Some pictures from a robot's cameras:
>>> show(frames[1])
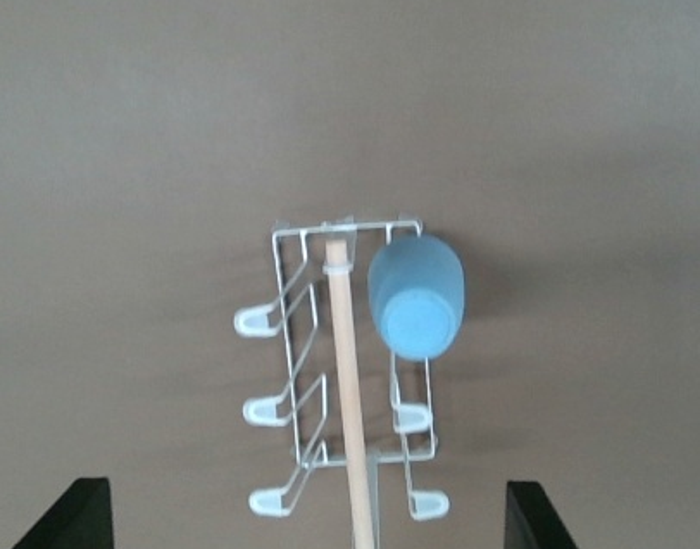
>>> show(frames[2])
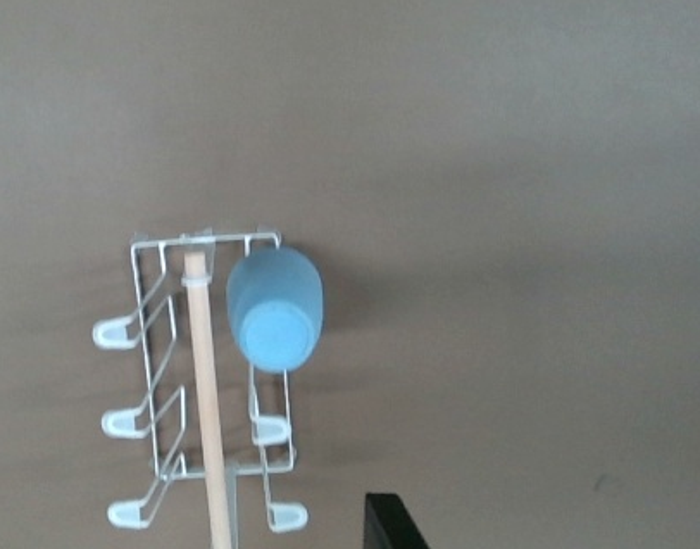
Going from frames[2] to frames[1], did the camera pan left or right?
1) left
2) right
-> 1)
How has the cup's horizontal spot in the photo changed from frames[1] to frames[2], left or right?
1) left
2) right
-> 1)
